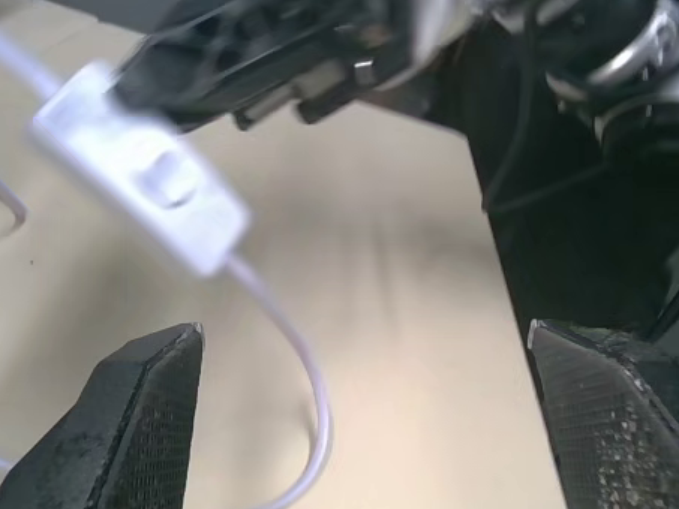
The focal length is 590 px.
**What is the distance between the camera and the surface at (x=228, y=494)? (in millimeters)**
211

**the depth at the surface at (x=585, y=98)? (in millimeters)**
318

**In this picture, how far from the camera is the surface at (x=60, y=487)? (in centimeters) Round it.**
6

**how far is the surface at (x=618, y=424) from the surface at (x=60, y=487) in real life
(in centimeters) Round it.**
7

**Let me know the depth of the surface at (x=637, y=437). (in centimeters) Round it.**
7

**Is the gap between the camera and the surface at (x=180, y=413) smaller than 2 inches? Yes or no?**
no

